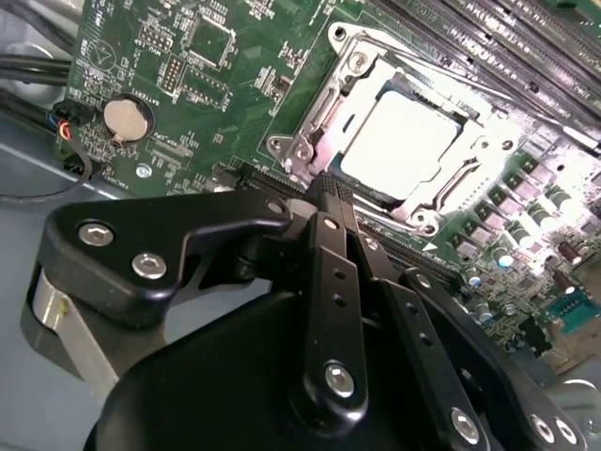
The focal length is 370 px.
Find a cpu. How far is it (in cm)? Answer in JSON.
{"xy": [407, 142], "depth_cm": 16.7}
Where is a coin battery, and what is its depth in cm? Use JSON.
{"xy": [127, 118], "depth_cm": 17.0}
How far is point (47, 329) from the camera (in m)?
0.078
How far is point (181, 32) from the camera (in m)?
0.155
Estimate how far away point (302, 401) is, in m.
0.060
